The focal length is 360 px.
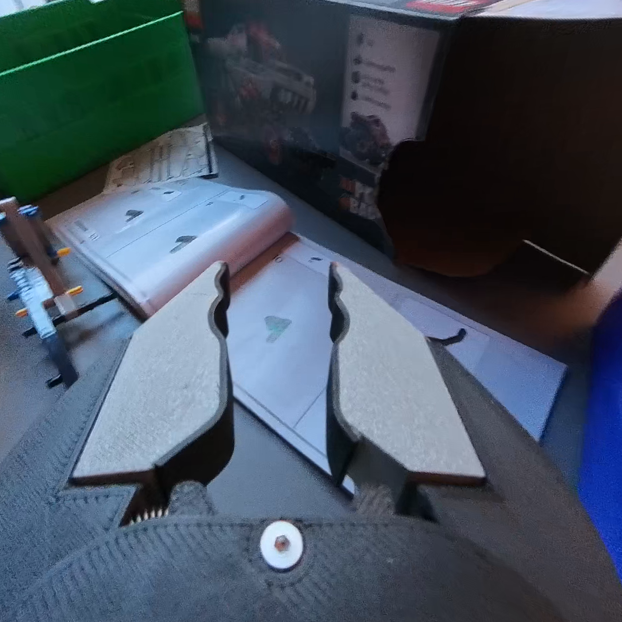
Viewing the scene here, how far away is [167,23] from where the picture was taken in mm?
323

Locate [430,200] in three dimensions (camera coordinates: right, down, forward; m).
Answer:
(0.080, -0.076, 0.252)

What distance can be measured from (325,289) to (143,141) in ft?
0.980

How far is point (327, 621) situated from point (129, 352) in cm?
6.8

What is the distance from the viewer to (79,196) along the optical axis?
0.320 m

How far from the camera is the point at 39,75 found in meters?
0.269

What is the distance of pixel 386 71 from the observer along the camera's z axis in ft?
0.607

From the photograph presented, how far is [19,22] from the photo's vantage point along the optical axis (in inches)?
15.09

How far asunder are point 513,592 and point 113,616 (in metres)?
0.050

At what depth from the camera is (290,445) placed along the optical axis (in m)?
0.182

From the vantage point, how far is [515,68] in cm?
18.0

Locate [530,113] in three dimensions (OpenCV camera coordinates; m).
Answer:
(0.113, -0.103, 0.194)

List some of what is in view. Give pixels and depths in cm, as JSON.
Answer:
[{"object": "dark set box", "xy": [315, 81], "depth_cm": 22.3}, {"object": "open instruction booklet", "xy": [177, 239], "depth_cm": 24.3}, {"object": "green bin", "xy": [62, 95], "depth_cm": 29.3}]

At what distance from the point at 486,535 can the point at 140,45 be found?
43.1 cm

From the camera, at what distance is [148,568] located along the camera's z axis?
4.7 centimetres
